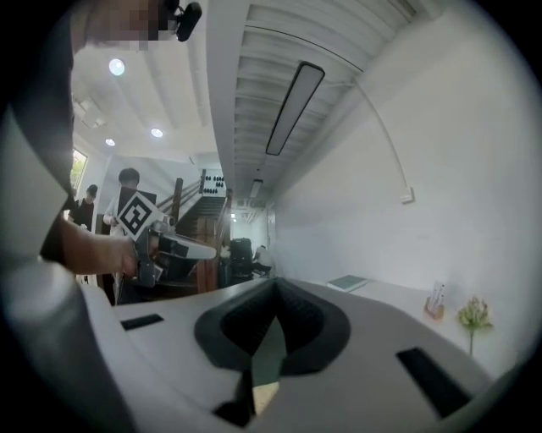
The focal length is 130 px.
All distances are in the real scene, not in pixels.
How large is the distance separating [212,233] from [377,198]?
1.365 m

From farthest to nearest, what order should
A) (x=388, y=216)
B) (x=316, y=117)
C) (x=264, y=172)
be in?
1. (x=264, y=172)
2. (x=316, y=117)
3. (x=388, y=216)

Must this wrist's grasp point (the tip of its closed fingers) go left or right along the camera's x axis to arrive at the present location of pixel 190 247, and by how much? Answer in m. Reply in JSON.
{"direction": "left", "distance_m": 0.127}

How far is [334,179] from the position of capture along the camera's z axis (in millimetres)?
1296

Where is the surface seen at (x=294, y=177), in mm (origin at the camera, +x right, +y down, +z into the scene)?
(386, -734, 2386)

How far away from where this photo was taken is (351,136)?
1.014m

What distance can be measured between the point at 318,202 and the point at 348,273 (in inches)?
35.51

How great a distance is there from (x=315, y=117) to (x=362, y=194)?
4.149 feet

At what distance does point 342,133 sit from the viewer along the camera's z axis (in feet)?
3.679

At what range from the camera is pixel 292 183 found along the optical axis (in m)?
2.443

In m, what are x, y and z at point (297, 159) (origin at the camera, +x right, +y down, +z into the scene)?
(0.436, -1.043, 2.250)

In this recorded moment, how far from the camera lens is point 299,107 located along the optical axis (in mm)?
952

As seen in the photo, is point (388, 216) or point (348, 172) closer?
point (388, 216)

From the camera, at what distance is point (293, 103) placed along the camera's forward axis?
0.912m

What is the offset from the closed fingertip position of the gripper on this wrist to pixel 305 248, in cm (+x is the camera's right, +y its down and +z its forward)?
(47.2, 44.3, 174.7)

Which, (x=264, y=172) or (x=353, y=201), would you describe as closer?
(x=353, y=201)

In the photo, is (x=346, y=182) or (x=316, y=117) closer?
(x=346, y=182)

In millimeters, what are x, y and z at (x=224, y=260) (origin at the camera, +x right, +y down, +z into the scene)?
(-920, 854, 2220)

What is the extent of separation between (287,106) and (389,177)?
1.019 metres

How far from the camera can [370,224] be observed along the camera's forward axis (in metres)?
0.852

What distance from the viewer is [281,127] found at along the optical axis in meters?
1.195

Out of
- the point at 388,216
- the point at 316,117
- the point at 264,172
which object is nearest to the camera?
the point at 388,216

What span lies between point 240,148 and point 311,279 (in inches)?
94.41

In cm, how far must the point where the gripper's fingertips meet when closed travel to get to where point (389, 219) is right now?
98.7

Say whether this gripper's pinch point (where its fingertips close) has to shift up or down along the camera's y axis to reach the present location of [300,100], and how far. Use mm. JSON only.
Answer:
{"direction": "up", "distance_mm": 1048}

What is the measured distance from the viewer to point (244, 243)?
337.8 cm

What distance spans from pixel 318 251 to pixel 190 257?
1545 mm
